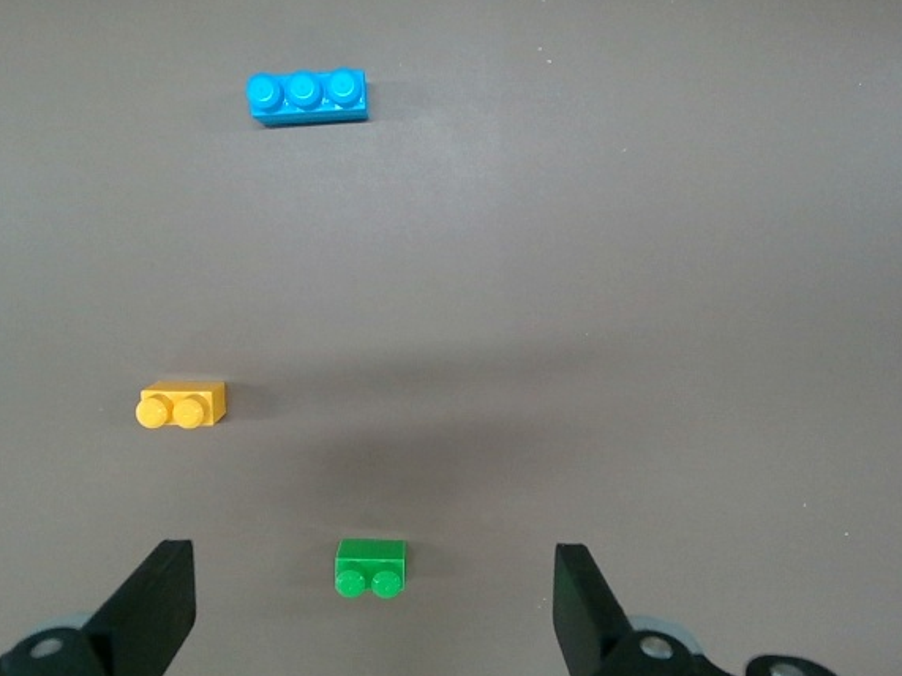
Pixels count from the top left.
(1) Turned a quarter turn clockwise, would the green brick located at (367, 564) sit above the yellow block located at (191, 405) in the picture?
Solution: no
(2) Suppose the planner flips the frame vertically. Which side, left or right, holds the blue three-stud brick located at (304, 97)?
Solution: left
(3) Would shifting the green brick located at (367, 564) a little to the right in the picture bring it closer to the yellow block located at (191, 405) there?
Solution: no
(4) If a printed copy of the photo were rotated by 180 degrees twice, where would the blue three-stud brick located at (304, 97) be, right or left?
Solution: left
